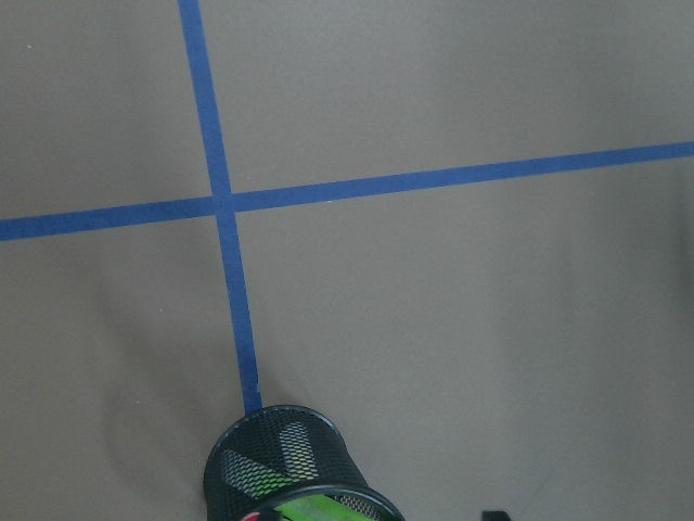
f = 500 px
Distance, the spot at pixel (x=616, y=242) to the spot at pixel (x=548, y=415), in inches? 4.9 in
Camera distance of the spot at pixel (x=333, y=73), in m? 0.278 m
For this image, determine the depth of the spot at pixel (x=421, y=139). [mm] 295 mm
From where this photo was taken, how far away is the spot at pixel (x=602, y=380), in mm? 346 mm
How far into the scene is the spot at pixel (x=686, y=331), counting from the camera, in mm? 364 mm
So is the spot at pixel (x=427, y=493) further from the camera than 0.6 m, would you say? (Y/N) N
